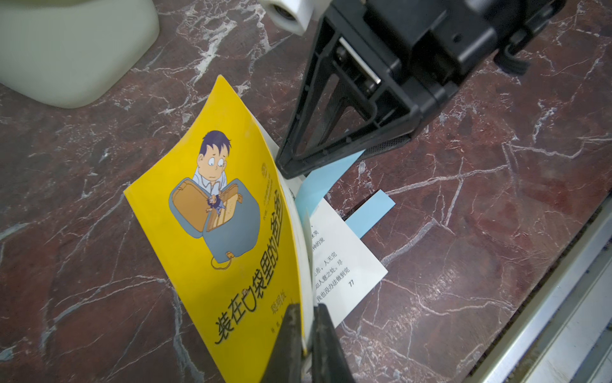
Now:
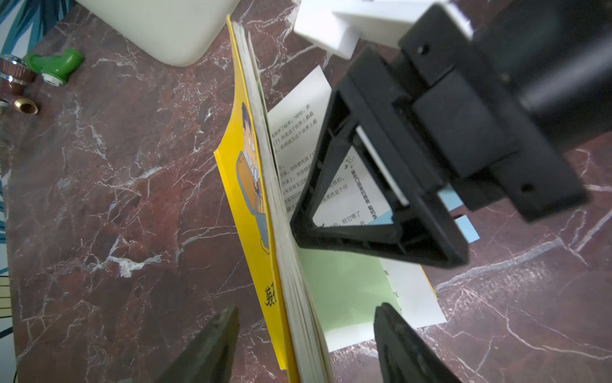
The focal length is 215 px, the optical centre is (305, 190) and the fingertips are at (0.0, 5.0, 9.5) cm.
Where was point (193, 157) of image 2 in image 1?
[80, 204]
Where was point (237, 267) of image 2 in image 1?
[142, 326]
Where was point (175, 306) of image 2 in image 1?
out of view
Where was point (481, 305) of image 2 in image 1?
[397, 289]
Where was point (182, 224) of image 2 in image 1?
[57, 291]
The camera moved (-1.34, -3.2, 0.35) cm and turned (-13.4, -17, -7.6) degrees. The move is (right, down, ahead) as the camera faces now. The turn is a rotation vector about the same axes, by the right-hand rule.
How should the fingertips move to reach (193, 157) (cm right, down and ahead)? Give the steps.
In image 1: (80, 204)
Lens distortion: small, but non-square pixels can throw off triangulation
Estimated depth ≈ 26.3 cm
Right of the camera ≈ -13.7 cm
Down from the camera ≈ -3.8 cm
From the fingertips = (right, down, depth) − fingertips = (-13.7, -3.8, 26.3) − (0.0, 5.0, 9.5) = (-13.7, -8.8, 16.8) cm
Is that point where the fingertips would close? no
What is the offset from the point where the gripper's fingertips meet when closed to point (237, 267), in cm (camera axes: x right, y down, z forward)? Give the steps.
In image 1: (142, 326)
Lens distortion: small
Corrected for the turn = (142, 326) rotated by (13.4, 17, 7.6) degrees = (226, 236)
Parallax in y = 236 − 267 = -31 px
Pixels from centre = 236 − 190 = 46 px
Depth = (focal length × move down − pixels from centre × move ahead) ÷ parallax = (215 × (-3.2) − 46 × 0.35) ÷ (-31) = (-688 − 16.1) ÷ (-31) = -704.1 ÷ (-31) = 22.7 cm
Right of the camera ≈ -7.2 cm
Down from the camera ≈ 7.6 cm
From the fingertips = (right, down, depth) − fingertips = (-7.2, 7.6, 22.7) − (0.0, 5.0, 9.5) = (-7.2, 2.6, 13.2) cm
Is that point where the fingertips would close? no
